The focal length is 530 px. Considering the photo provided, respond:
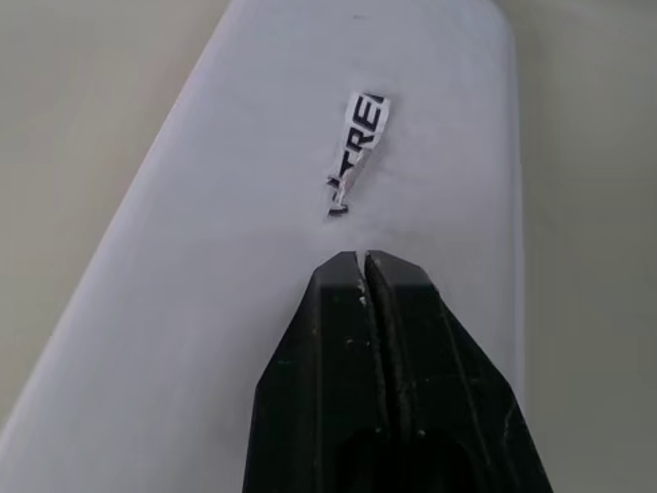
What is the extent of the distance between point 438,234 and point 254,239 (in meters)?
0.04

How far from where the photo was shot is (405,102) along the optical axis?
0.433ft

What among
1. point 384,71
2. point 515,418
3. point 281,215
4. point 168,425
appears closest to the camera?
point 515,418

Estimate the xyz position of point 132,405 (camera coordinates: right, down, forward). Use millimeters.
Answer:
(-32, 26, 87)

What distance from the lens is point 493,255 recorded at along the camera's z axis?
0.395 feet

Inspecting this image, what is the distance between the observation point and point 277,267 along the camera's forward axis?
10.3 cm

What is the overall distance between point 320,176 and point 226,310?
0.04 meters

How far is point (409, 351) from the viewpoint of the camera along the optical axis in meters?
0.07

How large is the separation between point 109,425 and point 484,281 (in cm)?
7.9

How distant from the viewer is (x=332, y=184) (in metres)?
0.12

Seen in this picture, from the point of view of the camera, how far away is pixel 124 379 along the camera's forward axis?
8.9cm

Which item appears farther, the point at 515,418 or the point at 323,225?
the point at 323,225

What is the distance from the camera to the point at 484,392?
0.211ft

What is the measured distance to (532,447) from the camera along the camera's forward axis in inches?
2.49

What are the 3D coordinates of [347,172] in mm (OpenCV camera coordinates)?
(4, -16, 117)

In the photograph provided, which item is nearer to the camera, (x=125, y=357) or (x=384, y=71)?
(x=125, y=357)

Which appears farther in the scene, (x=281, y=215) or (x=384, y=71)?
(x=384, y=71)

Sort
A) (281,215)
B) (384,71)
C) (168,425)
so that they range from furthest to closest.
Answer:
(384,71) > (281,215) > (168,425)

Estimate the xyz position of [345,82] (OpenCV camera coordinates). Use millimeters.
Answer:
(4, -40, 130)

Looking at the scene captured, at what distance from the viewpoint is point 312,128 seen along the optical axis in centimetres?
12.1

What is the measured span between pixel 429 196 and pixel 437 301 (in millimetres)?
50
